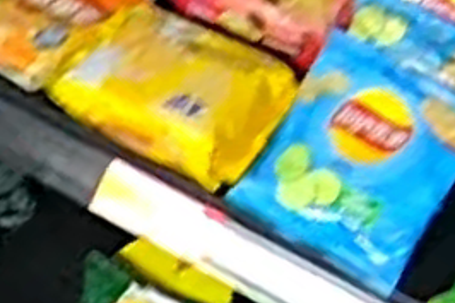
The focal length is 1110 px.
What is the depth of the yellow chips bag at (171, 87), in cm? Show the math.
Opposite edges: (76, 50), (264, 146)
Physical span ~ 14.7 cm
Apparent span = sqrt((264 - 76)**2 + (146 - 50)**2) = 211 px
Depth = focal length * physical span / apparent span = 1110 * 14.7 / 211 = 77.3 cm
